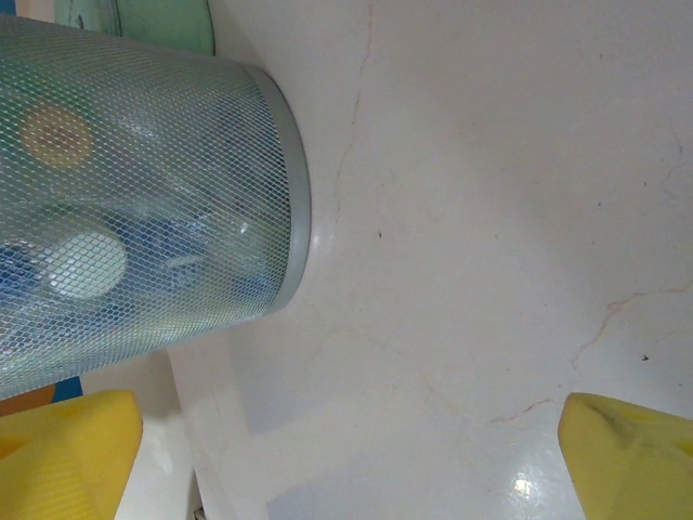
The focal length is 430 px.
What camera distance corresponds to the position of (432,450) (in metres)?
0.235

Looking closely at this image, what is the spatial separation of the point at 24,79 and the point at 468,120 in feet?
0.687

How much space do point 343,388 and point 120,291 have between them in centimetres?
15.6

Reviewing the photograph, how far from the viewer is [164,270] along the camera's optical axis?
0.809 ft

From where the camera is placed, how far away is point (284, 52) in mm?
293

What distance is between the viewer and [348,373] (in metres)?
0.290

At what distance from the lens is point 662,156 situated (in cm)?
13.2

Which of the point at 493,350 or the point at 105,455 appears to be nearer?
the point at 105,455

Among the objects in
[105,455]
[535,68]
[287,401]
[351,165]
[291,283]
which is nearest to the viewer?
[105,455]

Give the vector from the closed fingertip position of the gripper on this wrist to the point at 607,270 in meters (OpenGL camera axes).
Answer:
(0.092, 0.030, -0.056)

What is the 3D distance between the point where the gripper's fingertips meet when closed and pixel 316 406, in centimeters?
25.3

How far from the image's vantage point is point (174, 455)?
2.399ft

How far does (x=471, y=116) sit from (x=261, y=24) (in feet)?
0.671

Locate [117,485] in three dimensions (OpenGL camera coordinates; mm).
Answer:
(-47, -47, -87)

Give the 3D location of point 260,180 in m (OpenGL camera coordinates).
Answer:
(-0.053, 0.050, -0.269)

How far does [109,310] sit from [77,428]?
0.595ft

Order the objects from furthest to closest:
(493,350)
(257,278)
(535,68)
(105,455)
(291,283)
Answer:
(291,283) > (257,278) > (493,350) > (535,68) > (105,455)

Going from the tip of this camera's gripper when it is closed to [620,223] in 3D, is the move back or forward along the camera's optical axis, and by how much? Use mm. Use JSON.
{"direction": "forward", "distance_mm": 50}

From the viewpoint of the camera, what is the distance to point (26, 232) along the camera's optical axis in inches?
7.77

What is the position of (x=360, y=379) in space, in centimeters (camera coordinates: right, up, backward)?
(1.0, -7.9, -28.0)

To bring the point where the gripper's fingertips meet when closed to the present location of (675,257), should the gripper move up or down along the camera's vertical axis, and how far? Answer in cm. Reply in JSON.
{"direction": "up", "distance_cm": 3.4}

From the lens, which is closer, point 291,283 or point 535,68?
point 535,68

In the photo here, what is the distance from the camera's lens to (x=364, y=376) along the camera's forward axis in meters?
0.276

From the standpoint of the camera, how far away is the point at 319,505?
0.352m

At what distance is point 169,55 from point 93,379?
23.99 inches

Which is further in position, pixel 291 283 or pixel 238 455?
pixel 238 455

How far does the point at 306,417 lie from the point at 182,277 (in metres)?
0.163
